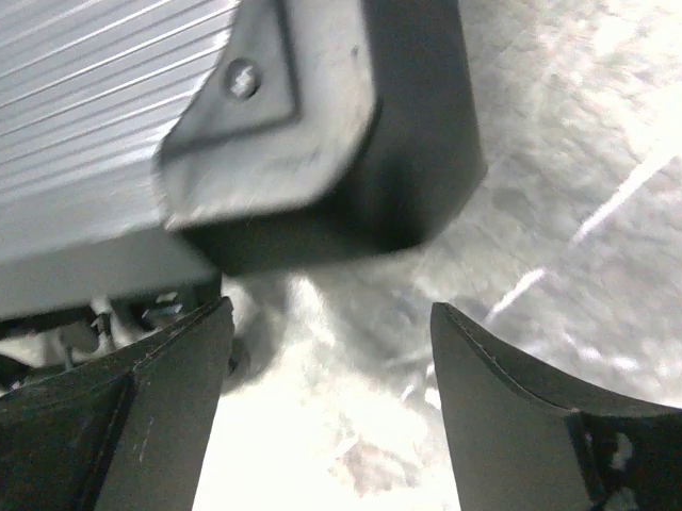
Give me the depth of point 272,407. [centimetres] From the viewpoint of this photo, point 272,407 is 19.9 centimetres away.
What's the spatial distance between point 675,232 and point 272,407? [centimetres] The actual distance between point 675,232 and point 272,407 is close to 16.3 centimetres.
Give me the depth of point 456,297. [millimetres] Along the camera's viewing axis, point 456,297 is 167 millimetres out.
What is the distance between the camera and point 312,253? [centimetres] The distance from the camera to point 312,253 is 7.5 centimetres.
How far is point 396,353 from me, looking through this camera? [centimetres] From where the picture was taken, point 396,353 is about 17.8 centimetres away.
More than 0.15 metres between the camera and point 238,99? No.
